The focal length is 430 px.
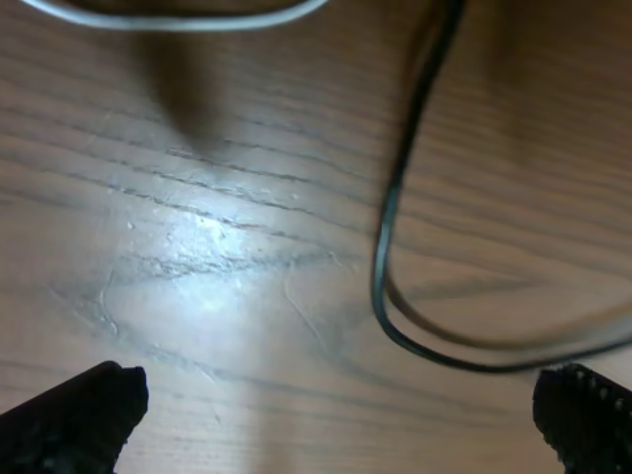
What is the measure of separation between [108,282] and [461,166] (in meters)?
0.133

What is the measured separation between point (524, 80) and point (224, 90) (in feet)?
0.311

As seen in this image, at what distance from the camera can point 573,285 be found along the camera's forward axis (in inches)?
6.95

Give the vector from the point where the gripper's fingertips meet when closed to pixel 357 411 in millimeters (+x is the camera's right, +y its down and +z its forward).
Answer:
(15, 50, 109)

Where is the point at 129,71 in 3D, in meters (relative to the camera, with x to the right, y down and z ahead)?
(-0.053, -0.047, 0.125)

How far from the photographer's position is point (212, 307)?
16.8 cm

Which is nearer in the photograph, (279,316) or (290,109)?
(290,109)

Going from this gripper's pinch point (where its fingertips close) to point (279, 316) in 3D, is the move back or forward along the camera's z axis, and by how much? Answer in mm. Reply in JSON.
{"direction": "forward", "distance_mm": 77}

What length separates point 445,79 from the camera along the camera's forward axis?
0.132 metres

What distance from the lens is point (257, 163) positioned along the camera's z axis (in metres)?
0.141

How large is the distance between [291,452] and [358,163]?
0.504 feet

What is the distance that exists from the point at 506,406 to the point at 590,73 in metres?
0.161

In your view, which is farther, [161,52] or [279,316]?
[279,316]

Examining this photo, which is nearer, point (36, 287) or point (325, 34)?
point (325, 34)

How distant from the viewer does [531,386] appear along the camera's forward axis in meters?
0.206

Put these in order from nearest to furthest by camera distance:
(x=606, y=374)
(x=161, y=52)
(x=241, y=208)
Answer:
(x=161, y=52) < (x=241, y=208) < (x=606, y=374)

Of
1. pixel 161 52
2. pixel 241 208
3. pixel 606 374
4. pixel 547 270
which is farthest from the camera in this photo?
pixel 606 374

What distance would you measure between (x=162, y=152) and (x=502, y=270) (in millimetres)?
134

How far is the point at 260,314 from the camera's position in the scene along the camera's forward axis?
6.74 inches

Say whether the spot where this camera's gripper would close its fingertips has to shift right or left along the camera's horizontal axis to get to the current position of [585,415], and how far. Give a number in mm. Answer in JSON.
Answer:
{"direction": "right", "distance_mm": 48}

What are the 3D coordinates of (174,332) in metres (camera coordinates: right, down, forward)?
(-0.056, 0.038, 0.172)

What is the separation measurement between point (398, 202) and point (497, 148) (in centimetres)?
3.9

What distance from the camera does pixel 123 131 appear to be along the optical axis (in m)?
0.133

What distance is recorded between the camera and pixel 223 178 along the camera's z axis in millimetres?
143

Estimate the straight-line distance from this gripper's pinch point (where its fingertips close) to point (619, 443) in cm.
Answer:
5.4

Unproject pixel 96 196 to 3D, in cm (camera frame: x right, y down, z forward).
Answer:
(-7.1, -1.3, 14.3)

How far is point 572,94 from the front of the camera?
0.136 m
